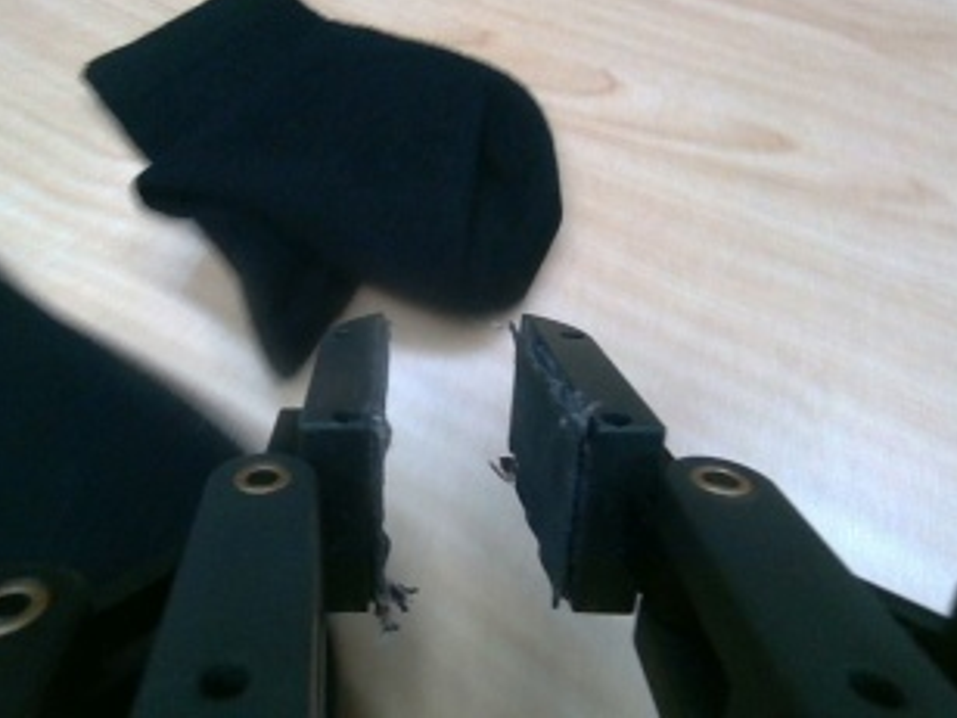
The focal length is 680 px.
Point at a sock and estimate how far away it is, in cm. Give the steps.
Pixel: (324, 132)
Endpoints: (207, 228), (507, 78)
Size in the image = sqrt((507 - 207)^2 + (228 - 78)^2) = 335 px
Physical size: about 9.2 cm
Depth = focal length * physical size / size in the image = 680 * 9.2 / 335 = 18.7 cm
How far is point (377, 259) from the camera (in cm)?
16.2
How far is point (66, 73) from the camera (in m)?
0.215
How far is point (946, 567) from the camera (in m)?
0.131
